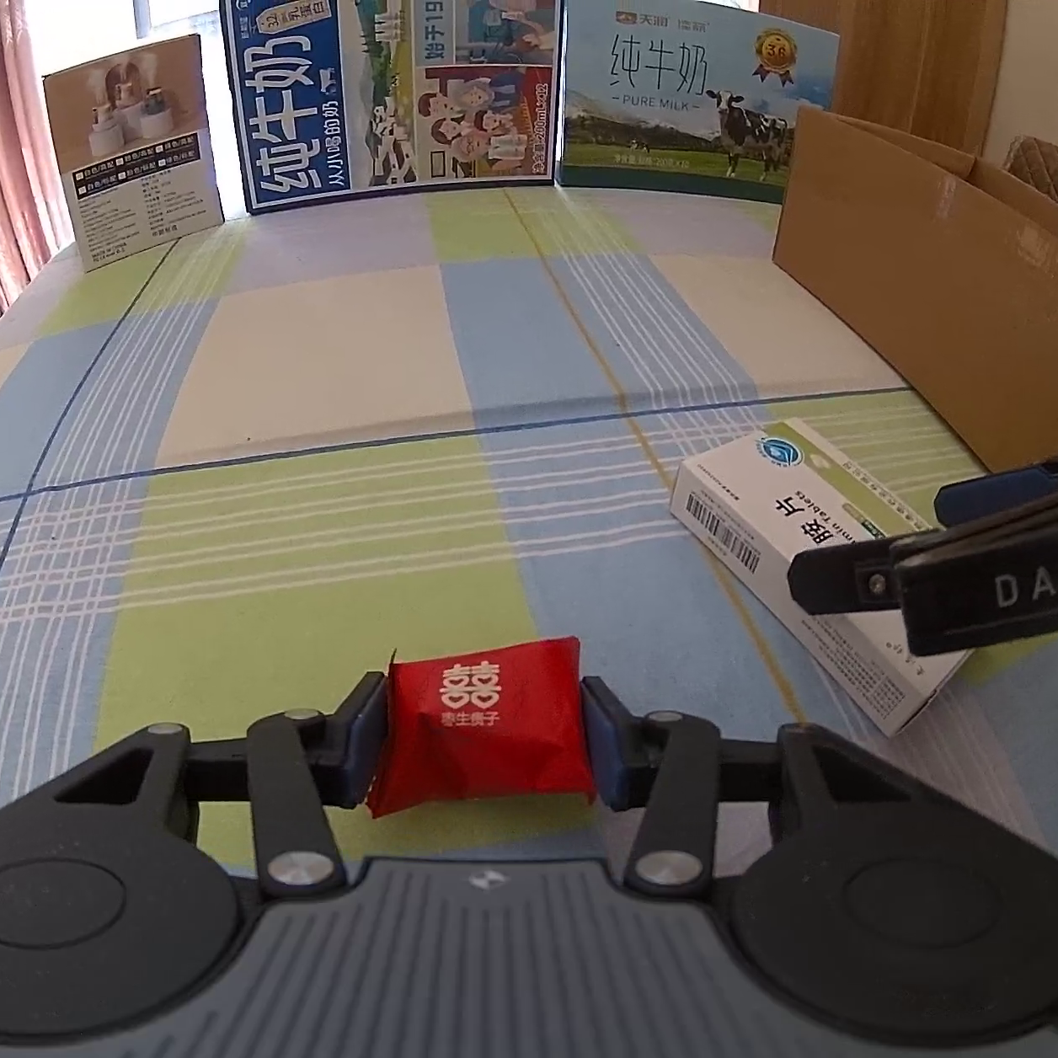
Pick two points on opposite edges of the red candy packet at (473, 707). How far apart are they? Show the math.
Physical size ≈ 3.3 cm
Endpoints: (469, 654), (480, 797)
Size in the image = sqrt((480 - 469)^2 + (797 - 654)^2) = 143 px
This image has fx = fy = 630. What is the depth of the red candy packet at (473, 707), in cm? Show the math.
Depth = focal length * physical size / size in the image = 630 * 3.3 / 143 = 14.5 cm
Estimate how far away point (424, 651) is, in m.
0.192
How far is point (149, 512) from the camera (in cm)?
23.3
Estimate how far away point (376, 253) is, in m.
0.398
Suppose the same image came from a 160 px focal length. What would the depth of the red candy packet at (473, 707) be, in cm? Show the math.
Depth = focal length * physical size / size in the image = 160 * 3.3 / 143 = 3.7 cm
